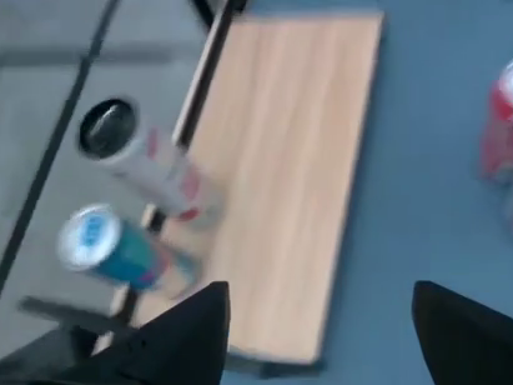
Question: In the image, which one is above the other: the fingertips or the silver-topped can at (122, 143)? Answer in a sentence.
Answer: The silver-topped can at (122, 143) appears above the fingertips in the image.

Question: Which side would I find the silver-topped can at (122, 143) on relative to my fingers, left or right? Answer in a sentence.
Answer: Relative to the end effector, the silver-topped can at (122, 143) falls on the left.

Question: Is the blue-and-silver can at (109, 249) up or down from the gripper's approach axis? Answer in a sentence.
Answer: To aim directly at the blue-and-silver can at (109, 249), the end effector must shift, in its own frame, down.

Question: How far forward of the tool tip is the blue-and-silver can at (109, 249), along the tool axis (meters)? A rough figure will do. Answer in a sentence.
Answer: The approach-axis offset between the TCP and the blue-and-silver can at (109, 249) is 0.18 m.

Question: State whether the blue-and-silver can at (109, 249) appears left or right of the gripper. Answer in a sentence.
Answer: With respect to the fingers, the blue-and-silver can at (109, 249) is located on the left.

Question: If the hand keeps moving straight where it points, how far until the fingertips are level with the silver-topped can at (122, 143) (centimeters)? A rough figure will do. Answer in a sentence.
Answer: Along the tool axis, the silver-topped can at (122, 143) sits beyond the tool tip by 21 cm.

